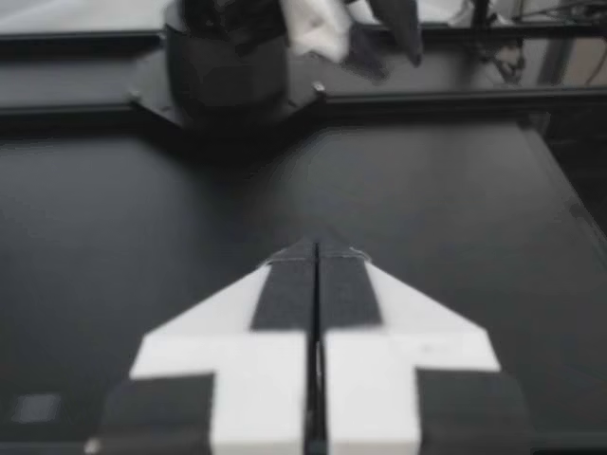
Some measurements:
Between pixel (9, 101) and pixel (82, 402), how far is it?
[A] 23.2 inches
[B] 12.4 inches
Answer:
B
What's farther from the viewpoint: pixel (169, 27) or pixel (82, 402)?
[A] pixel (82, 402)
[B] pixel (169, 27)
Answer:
B
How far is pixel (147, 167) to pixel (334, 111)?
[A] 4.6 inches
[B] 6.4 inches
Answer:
B
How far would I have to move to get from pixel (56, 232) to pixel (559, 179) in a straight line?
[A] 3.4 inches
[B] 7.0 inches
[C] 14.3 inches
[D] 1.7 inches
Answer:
C
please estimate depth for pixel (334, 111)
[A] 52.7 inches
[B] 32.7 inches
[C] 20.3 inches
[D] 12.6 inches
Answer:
C
